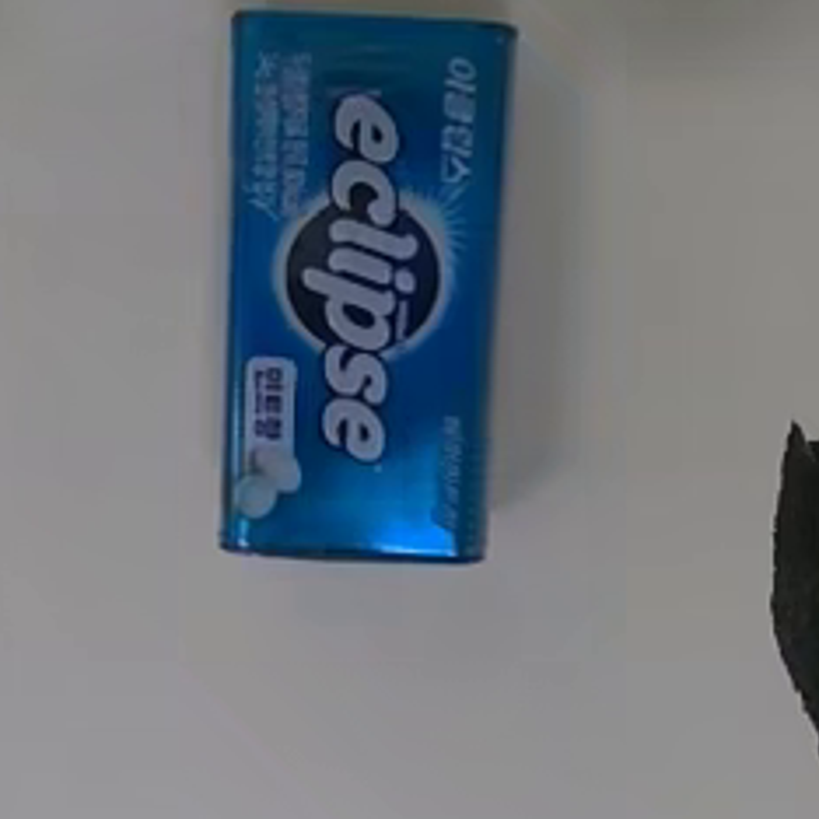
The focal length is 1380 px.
width of the blue box at <369, 117> (centimetres): 4
physical length of the blue box at <369, 117> (centimetres): 8
the blue box at <369, 117> distance from lens (centimetres): 19
